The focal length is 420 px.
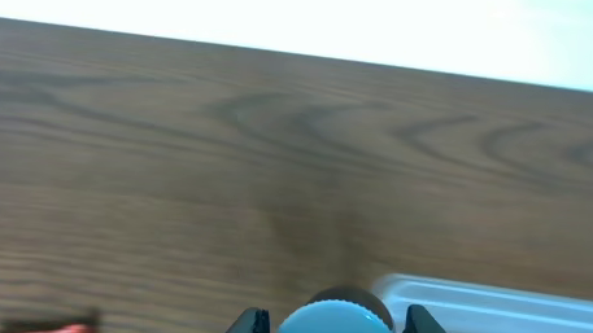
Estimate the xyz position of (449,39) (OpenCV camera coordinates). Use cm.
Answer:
(17.4, -14.4, 47.3)

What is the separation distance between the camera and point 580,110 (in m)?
0.500

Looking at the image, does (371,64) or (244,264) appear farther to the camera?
(371,64)

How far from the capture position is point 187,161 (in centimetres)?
42.3

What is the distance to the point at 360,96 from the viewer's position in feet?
1.590

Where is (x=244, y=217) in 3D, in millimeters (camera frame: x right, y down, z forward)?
(-48, 47, 395)

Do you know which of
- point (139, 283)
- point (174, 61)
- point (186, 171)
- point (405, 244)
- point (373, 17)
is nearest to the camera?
point (139, 283)

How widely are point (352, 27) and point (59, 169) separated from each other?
332 mm

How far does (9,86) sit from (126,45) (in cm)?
12.4

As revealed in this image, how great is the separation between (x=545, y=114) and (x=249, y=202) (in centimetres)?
37.0

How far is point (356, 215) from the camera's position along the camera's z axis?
40.3 centimetres

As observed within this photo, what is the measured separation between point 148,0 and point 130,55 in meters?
0.064

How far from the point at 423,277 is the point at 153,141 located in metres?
0.293

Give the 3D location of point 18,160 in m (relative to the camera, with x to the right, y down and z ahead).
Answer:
(-0.261, -0.006, 0.412)

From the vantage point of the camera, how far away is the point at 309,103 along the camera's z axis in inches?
18.63

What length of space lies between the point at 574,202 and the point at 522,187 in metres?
0.058

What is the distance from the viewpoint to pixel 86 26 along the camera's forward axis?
0.508 meters

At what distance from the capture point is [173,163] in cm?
42.0

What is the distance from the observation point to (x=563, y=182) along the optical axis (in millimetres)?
441

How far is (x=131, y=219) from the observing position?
0.387 metres

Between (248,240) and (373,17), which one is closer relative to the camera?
(248,240)

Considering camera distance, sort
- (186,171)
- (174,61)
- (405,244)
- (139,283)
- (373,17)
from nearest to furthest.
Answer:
(139,283)
(405,244)
(186,171)
(373,17)
(174,61)
